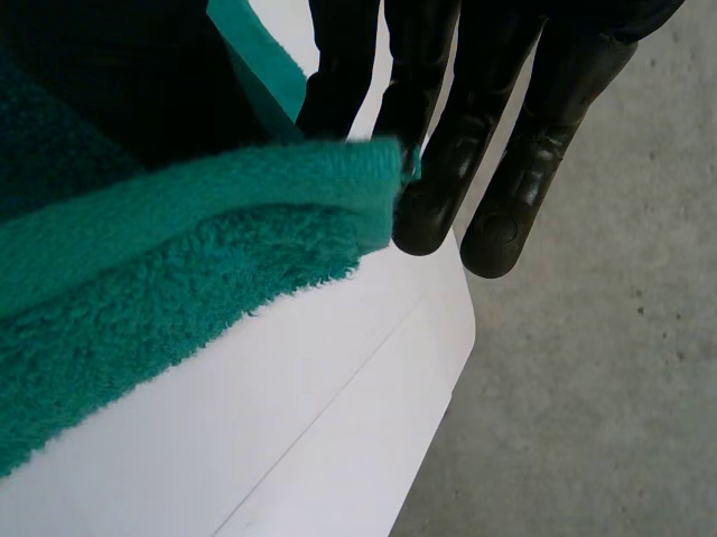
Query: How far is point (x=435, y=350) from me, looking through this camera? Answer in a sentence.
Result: The photo places point (x=435, y=350) at a depth of 0.482 m.
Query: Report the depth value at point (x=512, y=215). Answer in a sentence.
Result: In this image, the depth of point (x=512, y=215) is roughly 0.112 m.
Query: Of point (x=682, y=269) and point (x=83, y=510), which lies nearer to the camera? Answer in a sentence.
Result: Comparing point (x=682, y=269) and point (x=83, y=510), the smaller distance from the camera belongs to point (x=83, y=510).
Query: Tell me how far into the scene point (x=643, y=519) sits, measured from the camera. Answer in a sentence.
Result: Measured from the camera, point (x=643, y=519) is 0.637 m away.
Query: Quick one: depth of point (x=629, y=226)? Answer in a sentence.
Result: In this image, the depth of point (x=629, y=226) is roughly 0.533 m.
